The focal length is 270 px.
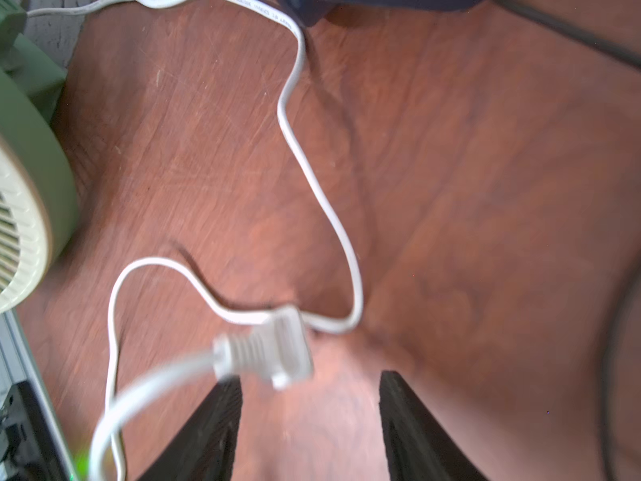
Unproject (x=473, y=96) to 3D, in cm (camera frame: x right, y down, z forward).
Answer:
(6.0, -5.2, 10.6)

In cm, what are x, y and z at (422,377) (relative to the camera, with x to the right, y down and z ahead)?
(4.2, 5.3, 11.3)

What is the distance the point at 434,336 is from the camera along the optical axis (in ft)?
0.364

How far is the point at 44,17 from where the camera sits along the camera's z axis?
25.0cm

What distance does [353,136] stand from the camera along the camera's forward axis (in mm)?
126

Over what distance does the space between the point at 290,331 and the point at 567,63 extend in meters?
0.140

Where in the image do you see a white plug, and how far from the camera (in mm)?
[269,350], 113 mm

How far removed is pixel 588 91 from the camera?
0.302 feet

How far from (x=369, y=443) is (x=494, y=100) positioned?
14.2cm

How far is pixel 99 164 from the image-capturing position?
0.209 m

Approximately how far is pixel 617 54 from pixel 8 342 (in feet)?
1.573

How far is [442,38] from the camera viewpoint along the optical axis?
0.363 ft

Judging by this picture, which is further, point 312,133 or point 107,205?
point 107,205

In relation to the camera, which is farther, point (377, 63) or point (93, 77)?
point (93, 77)

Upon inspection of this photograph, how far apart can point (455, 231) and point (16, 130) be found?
253 millimetres

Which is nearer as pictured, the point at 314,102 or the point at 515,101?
the point at 515,101

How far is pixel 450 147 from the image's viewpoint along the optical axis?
0.358 feet

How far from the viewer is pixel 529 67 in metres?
0.099
